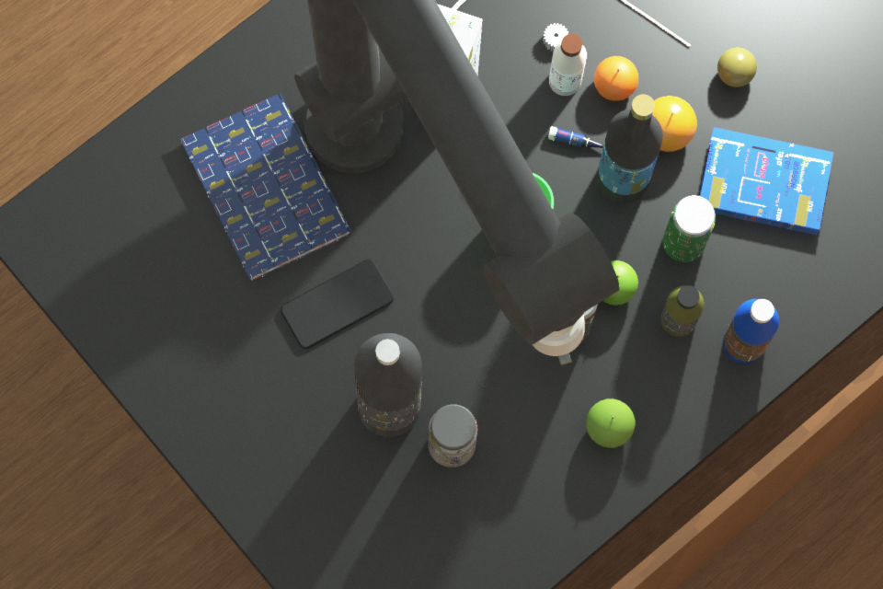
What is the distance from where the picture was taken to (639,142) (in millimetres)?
3111

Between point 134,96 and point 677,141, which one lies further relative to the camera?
point 134,96

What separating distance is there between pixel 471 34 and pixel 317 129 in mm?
295

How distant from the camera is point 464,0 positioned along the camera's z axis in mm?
3395

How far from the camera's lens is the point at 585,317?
3136mm

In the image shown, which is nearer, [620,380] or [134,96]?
[620,380]

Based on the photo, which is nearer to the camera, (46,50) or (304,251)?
(304,251)

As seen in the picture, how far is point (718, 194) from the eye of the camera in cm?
330.1

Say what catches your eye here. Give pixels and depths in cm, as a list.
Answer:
- gear (554,36): 336.4 cm
- bottle (567,65): 325.9 cm

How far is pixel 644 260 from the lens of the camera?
329.7cm

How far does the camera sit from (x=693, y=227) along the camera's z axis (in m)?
3.173

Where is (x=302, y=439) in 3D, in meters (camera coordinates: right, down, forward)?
(-0.193, 0.201, 3.219)

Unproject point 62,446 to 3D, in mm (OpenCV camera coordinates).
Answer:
(-642, 258, 3924)

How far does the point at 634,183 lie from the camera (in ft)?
10.610

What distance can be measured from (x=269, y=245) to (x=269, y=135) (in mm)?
164

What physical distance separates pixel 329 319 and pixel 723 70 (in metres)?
0.670

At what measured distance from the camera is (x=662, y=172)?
3333 millimetres

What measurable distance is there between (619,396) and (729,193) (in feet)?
1.094
